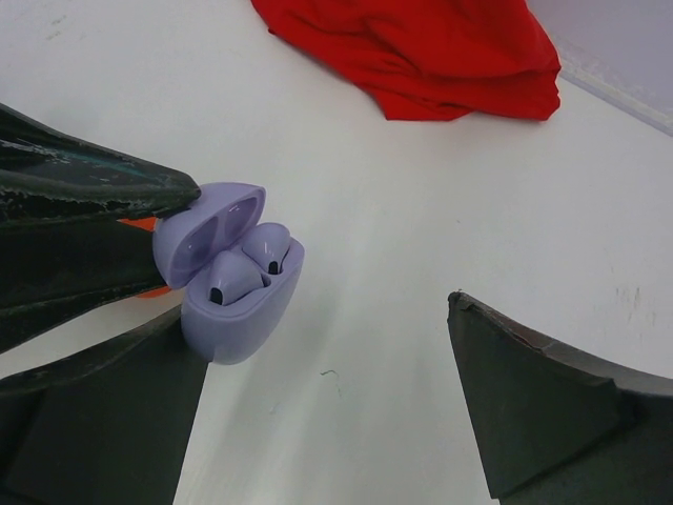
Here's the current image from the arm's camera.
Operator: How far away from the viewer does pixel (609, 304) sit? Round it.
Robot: Roughly 33 cm.
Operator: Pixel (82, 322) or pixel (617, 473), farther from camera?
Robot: Pixel (82, 322).
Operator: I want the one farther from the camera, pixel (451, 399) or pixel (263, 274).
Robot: Pixel (451, 399).
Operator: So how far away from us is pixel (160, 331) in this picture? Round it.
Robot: Roughly 10 cm.
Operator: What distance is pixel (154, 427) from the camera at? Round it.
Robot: Roughly 10 cm.
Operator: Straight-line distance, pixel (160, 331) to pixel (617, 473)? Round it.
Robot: Roughly 10 cm.
